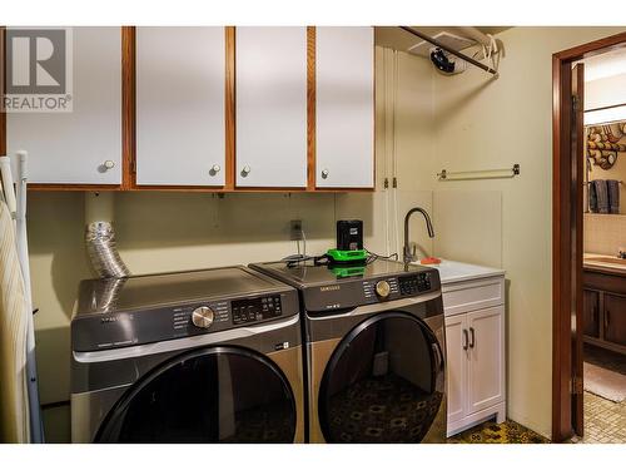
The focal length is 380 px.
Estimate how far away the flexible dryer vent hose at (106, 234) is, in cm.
165.3
